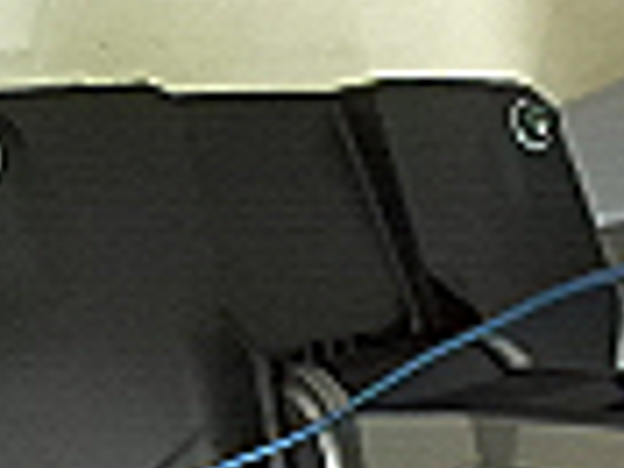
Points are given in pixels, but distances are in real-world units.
d(the spot at (53, 443), the spot at (407, 450)) ... 22.5cm
camera-to-spot at (109, 60) distance ... 77.5cm
the spot at (429, 301) range from camera ... 56.4cm
distance between the spot at (436, 421) and the spot at (570, 3) ... 108.3cm
range to the spot at (407, 450) ... 35.1cm
depth of the spot at (53, 67) ... 73.8cm
the spot at (53, 443) or the spot at (570, 3) nearer camera ... the spot at (53, 443)
lens-to-spot at (436, 421) distance ... 34.0cm
